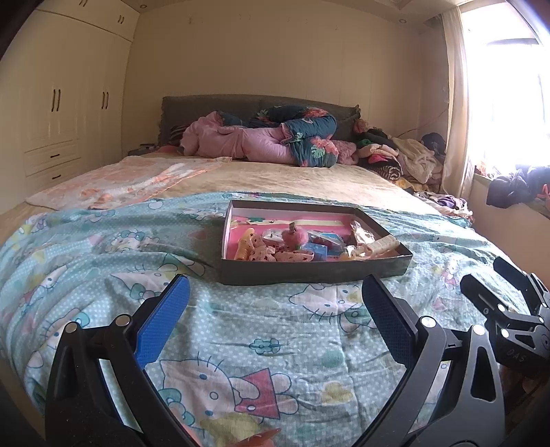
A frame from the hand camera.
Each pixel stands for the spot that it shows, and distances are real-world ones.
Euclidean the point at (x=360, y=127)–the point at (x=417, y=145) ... 2.1ft.
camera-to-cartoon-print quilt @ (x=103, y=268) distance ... 0.7ft.
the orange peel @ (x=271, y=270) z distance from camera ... Orange peel not found.
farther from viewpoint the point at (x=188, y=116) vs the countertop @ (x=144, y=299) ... Countertop not found.
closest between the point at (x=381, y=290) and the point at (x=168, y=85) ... The point at (x=381, y=290).
